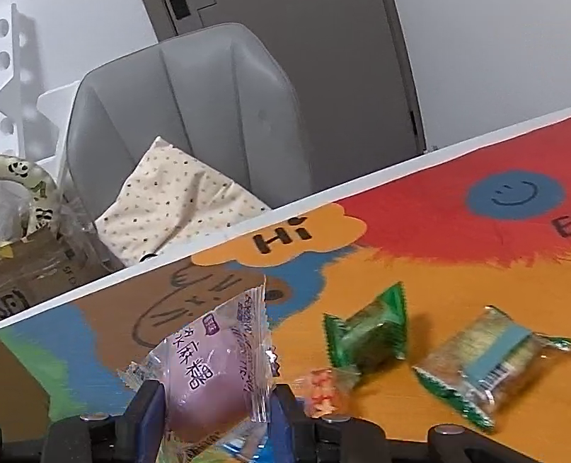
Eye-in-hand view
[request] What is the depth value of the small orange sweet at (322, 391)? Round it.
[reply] I'd say 28 centimeters.
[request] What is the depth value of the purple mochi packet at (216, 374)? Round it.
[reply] I'd say 14 centimeters.
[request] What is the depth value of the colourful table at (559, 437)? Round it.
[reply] I'd say 23 centimeters.
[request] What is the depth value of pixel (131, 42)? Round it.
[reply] I'd say 174 centimeters.
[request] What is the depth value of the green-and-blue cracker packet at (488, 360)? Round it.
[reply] I'd say 27 centimeters.
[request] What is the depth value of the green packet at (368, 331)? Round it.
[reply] I'd say 31 centimeters.
